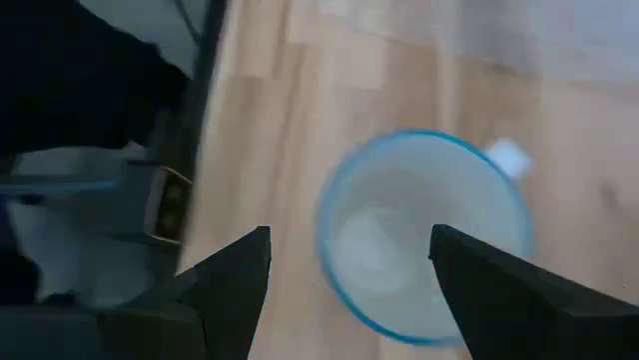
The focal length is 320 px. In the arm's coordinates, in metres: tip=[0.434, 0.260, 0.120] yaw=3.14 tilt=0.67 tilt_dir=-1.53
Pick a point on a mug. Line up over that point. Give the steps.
Mug: at (375, 238)
Going straight down, the gripper lands at: (341, 261)
Gap right in the image ≈ 0.025 m
Gap up in the image ≈ 0.015 m
Image right, in the arm's axes = (cos(yaw), sin(yaw)) = (cos(3.14), sin(3.14)) = (-1.000, 0.002)
Image up, in the arm's axes = (-sin(yaw), cos(yaw)) = (-0.002, -1.000)
Move = gap right × image right + gap up × image up = 0.025 × (-1.000, 0.002) + 0.015 × (-0.002, -1.000) = (-0.025, -0.015) m
Goal = tip + move = (0.434, 0.260) + (-0.025, -0.015) = (0.409, 0.245) m
Length of the move = √((-0.025)² + (-0.015)²) = 0.029 m
Lined up to begin with (within 0.02 m)? 0.029 ≥ 0.02, so no
